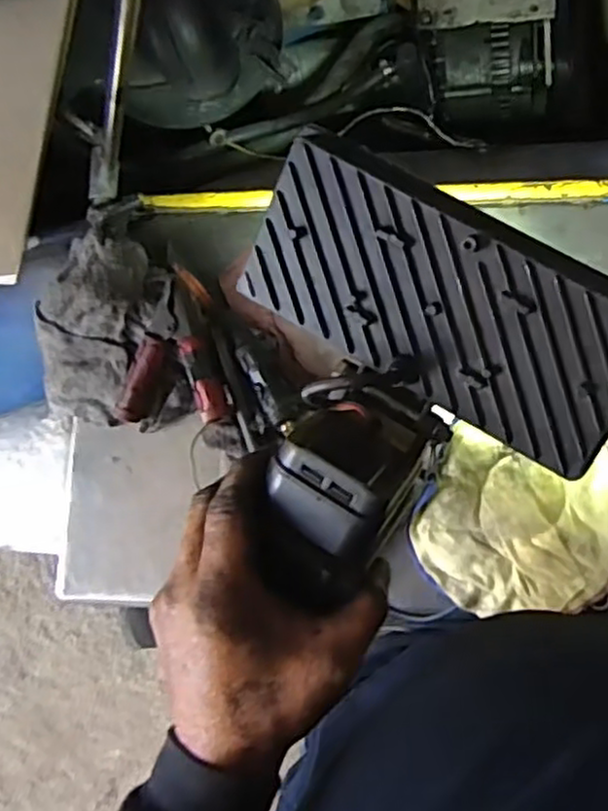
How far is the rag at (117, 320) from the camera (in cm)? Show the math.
Edge pixels: (106, 224), (141, 429)
Real span: about 16.8 cm
Span in the image = sqrt((141 - 106)^2 + (429 - 224)^2) = 208 px
Focal length: about 710 px
Distance = focal length * real span / span in the image = 710 * 16.8 / 208 = 57.3 cm
